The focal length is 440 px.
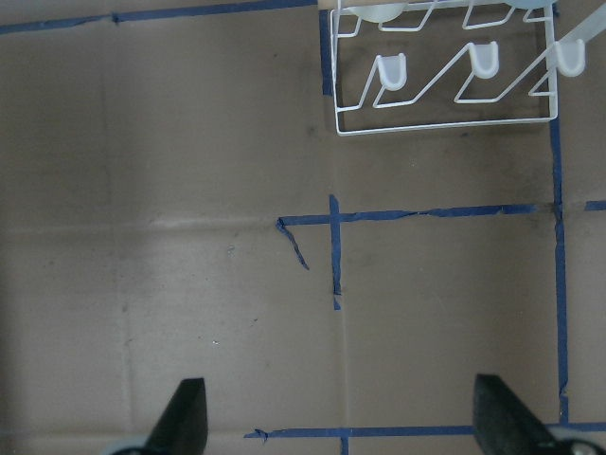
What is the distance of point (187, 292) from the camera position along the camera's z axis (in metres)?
0.497

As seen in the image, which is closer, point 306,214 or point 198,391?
point 198,391

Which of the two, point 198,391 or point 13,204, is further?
point 13,204

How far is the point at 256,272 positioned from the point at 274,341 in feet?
0.263

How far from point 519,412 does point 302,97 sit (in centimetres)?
41.6

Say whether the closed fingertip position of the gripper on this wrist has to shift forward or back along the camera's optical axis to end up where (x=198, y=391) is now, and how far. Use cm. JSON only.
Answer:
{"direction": "back", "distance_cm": 2.4}

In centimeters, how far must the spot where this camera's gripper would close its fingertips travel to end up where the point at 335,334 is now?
33.4

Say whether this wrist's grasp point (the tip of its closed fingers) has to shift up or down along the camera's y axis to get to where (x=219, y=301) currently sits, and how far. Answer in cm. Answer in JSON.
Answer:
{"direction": "down", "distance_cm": 2.6}

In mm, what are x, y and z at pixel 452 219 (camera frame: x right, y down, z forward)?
(159, -9, 476)

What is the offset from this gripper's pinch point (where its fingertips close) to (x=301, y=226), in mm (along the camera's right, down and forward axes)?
(-16, -59, 327)

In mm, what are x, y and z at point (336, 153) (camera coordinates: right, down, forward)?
(35, -81, 482)

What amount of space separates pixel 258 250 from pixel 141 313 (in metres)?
0.153

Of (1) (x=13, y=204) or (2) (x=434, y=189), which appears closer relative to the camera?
(2) (x=434, y=189)

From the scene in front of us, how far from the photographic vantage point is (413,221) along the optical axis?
47.9 centimetres

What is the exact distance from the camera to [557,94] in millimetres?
458

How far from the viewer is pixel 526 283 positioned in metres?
0.473

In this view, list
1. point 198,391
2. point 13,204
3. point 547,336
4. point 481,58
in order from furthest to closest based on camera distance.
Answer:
point 13,204
point 547,336
point 481,58
point 198,391

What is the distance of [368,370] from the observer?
0.487 meters

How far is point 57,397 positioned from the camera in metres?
0.512

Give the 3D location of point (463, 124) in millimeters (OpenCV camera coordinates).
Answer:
(168, -109, 468)

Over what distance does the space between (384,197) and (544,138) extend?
0.588 feet

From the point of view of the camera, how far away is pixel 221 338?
497mm

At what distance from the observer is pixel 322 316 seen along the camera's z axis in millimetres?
488

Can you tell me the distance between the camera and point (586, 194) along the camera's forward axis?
46.6cm

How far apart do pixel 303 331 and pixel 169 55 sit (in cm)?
34.1

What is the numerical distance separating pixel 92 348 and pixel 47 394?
7.9cm

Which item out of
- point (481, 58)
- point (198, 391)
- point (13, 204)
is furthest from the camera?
point (13, 204)
